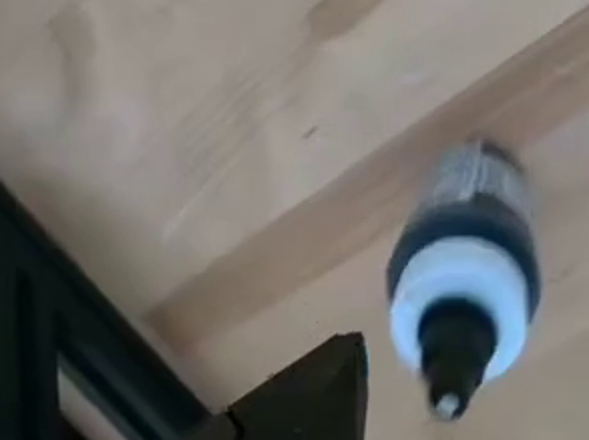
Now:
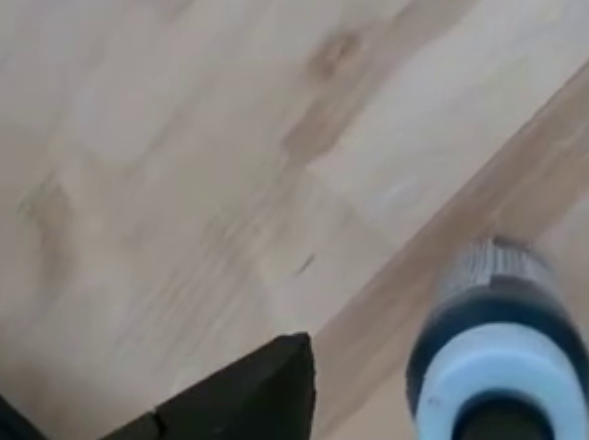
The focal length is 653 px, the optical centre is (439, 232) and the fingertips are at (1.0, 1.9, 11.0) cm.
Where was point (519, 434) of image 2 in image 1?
[472, 334]
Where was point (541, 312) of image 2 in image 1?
[509, 232]
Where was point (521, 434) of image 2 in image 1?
[473, 334]
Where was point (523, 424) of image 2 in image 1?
[476, 326]
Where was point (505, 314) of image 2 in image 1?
[479, 230]
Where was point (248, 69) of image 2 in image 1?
out of view
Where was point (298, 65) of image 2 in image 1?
out of view
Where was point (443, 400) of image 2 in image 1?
[416, 295]
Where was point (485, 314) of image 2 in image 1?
[463, 228]
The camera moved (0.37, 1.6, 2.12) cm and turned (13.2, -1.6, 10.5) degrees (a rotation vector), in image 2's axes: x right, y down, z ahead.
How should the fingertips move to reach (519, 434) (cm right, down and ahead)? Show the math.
In image 1: (472, 334)
Lens distortion: small
With the camera's turn undone = (472, 334) rotated by (-13.2, 1.6, -10.5) degrees = (527, 486)
Shift in y = 486 - 434 = 52 px
Pixels from centre = 486 - 232 = 254 px
Depth = (focal length * move down - pixels from centre * move ahead) / shift = (653 * 1.6 - 254 * 2.12) / 52 = (1044.8 - 538.48) / 52 = 506.32 / 52 = 9.7 cm
Right of the camera = (x - centre x) * depth / focal length = (519 - 439) * 9.7 / 653 = 1.2 cm
Down from the camera = (y - centre y) * depth / focal length = (434 - 232) * 9.7 / 653 = 3.0 cm
From the fingertips = (right, down, depth) - fingertips = (1.2, 3.0, 9.7) - (1.0, 1.9, 11.0) = (0.2, 1.1, -1.3) cm
Between the fingers? yes
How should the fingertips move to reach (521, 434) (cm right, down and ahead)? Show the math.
In image 1: (473, 334)
Lens distortion: small
With the camera's turn undone = (473, 334) rotated by (-13.2, 1.6, -10.5) degrees = (528, 486)
Shift in y = 486 - 434 = 52 px
Pixels from centre = 486 - 232 = 254 px
Depth = (focal length * move down - pixels from centre * move ahead) / shift = (653 * 1.6 - 254 * 2.12) / 52 = (1044.8 - 538.48) / 52 = 506.32 / 52 = 9.7 cm
Right of the camera = (x - centre x) * depth / focal length = (521 - 439) * 9.7 / 653 = 1.2 cm
Down from the camera = (y - centre y) * depth / focal length = (434 - 232) * 9.7 / 653 = 3.0 cm
From the fingertips = (right, down, depth) - fingertips = (1.2, 3.0, 9.7) - (1.0, 1.9, 11.0) = (0.2, 1.1, -1.3) cm
Between the fingers? yes
